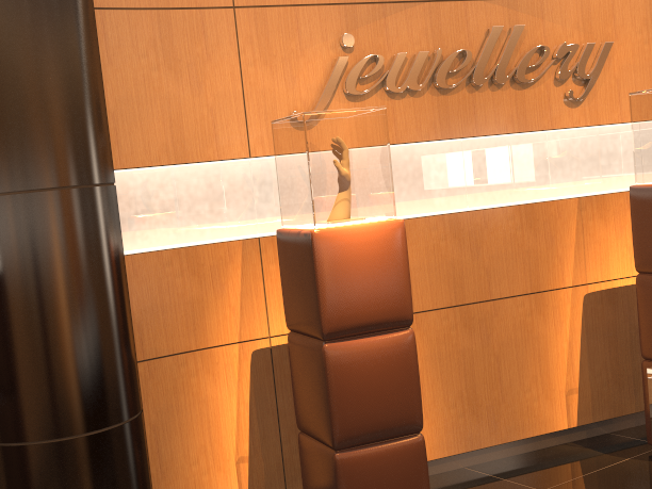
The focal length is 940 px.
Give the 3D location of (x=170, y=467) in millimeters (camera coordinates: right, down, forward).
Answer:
(-758, 1089, 4577)

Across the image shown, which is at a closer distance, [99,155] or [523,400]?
[99,155]

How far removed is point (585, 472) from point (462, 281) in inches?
47.8

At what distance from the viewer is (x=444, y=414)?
5242 millimetres

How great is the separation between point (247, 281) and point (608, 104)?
2.45m

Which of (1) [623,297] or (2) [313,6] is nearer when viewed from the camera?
(2) [313,6]

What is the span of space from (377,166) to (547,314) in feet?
6.03

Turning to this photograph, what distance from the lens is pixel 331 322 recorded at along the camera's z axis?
4072 mm

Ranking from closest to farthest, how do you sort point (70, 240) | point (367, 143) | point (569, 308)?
point (70, 240), point (367, 143), point (569, 308)

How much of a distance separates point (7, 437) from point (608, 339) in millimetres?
3745

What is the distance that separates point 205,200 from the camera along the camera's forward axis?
4668 mm

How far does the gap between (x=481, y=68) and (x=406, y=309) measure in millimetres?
1685

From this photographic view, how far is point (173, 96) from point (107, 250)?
1498 millimetres

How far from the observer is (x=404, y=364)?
4210mm

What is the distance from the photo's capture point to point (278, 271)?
4836 mm

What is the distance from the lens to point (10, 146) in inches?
121

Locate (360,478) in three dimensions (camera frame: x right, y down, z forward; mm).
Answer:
(152, 1032, 4141)

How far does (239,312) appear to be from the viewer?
4.75m

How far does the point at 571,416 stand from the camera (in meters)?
5.58

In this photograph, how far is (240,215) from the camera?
475 cm

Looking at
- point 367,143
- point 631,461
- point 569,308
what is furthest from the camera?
point 569,308

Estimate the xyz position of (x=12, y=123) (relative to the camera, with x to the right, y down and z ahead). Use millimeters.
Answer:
(-1022, -395, 3064)

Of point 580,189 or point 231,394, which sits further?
point 580,189
